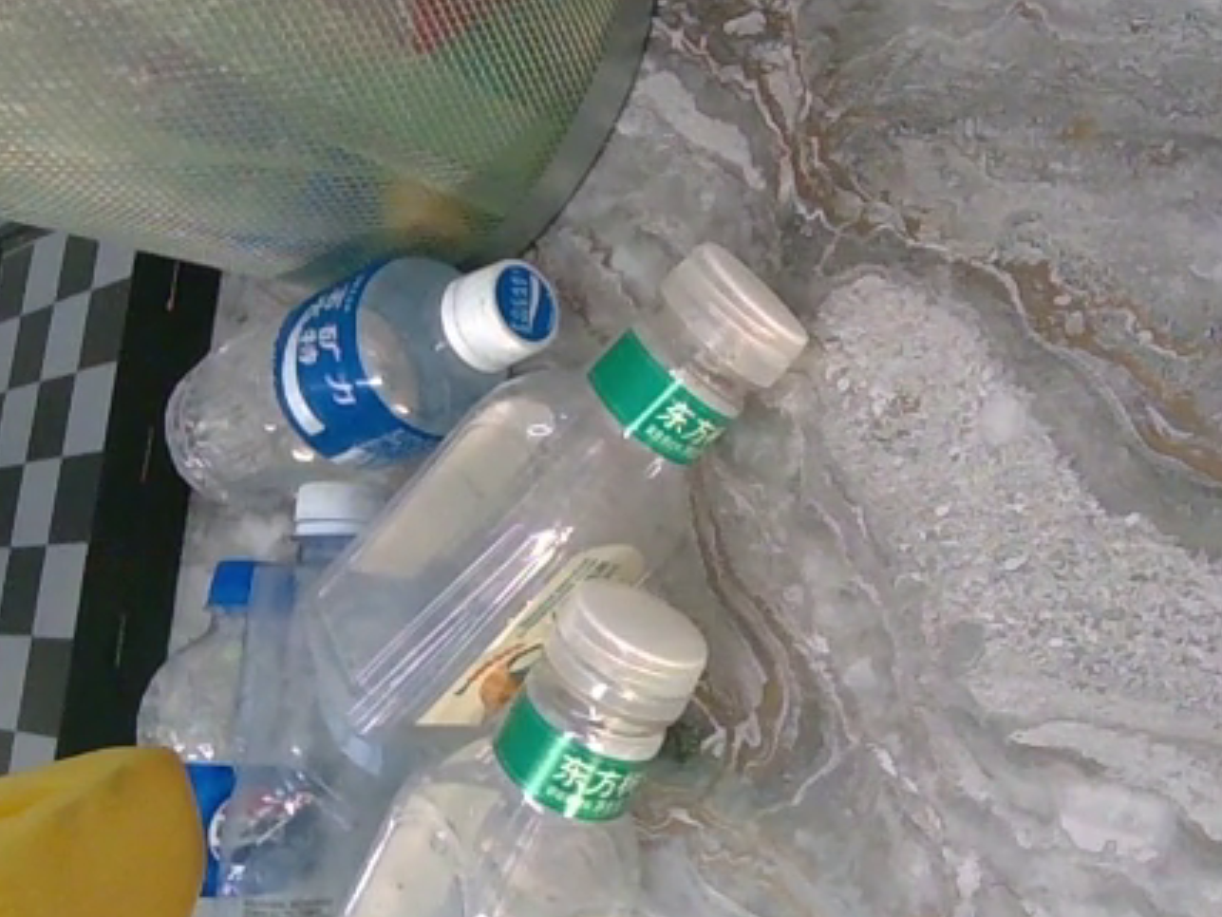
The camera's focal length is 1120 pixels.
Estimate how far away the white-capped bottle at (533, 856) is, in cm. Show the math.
Physical size ≈ 6.7 cm
Endpoints: (402, 791), (632, 906)
Apparent size = sqrt((632 - 402)^2 + (906 - 791)^2) = 257 px
Distance from the camera = focal length * physical size / apparent size = 1120 * 6.7 / 257 = 29.2 cm
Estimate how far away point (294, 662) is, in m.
0.342
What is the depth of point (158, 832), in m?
0.089
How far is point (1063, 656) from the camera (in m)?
0.251
